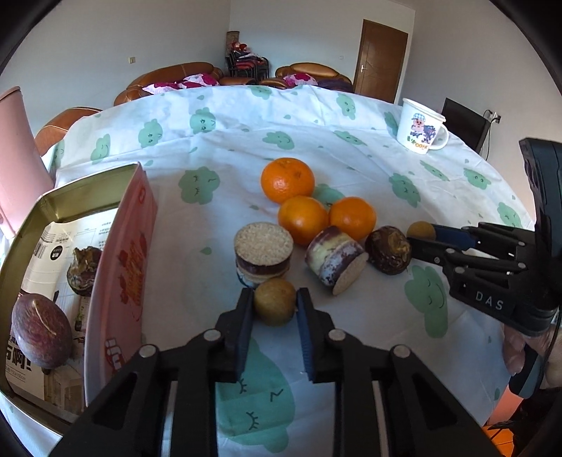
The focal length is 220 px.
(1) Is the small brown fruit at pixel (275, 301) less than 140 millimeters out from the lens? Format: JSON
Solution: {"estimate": true}
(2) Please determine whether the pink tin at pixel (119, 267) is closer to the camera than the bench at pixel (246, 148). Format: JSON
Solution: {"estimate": true}
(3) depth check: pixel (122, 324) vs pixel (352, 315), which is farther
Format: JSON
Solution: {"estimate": "pixel (352, 315)"}
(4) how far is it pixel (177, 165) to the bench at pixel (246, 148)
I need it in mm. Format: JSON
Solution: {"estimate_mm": 91}
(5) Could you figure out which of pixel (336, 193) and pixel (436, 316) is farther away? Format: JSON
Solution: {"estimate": "pixel (336, 193)"}
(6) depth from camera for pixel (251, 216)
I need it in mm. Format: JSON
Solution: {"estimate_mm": 172}
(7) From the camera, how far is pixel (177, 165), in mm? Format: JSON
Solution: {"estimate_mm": 226}
